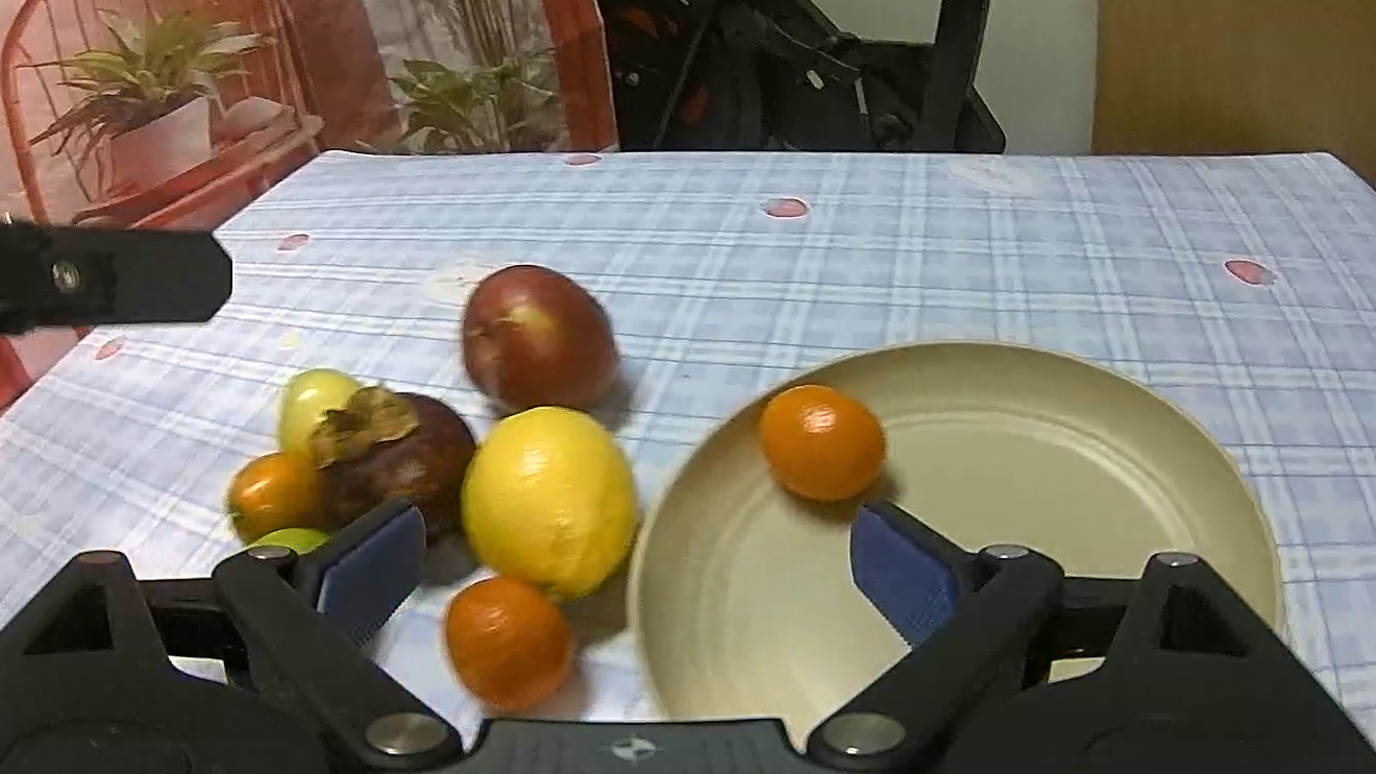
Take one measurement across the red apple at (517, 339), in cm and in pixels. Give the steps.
True size ~ 6.0 cm
Edges: (460, 340), (613, 338)
Apparent size = sqrt((613 - 460)**2 + (340 - 338)**2) = 153 px
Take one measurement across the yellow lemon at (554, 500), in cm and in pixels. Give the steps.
True size ~ 5.3 cm
Edges: (472, 460), (635, 540)
Apparent size = sqrt((635 - 472)**2 + (540 - 460)**2) = 182 px
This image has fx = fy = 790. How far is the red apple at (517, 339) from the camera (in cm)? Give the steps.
Depth = focal length * true size / apparent size = 790 * 6.0 / 153 = 31.0 cm
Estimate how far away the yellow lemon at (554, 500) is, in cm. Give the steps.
Depth = focal length * true size / apparent size = 790 * 5.3 / 182 = 23.0 cm
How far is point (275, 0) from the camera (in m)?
0.849
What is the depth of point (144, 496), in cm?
30.7
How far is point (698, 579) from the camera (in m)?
0.224
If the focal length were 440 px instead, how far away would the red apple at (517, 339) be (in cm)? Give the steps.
Depth = focal length * true size / apparent size = 440 * 6.0 / 153 = 17.3 cm
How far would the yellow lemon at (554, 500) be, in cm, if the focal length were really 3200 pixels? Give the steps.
Depth = focal length * true size / apparent size = 3200 * 5.3 / 182 = 93.2 cm
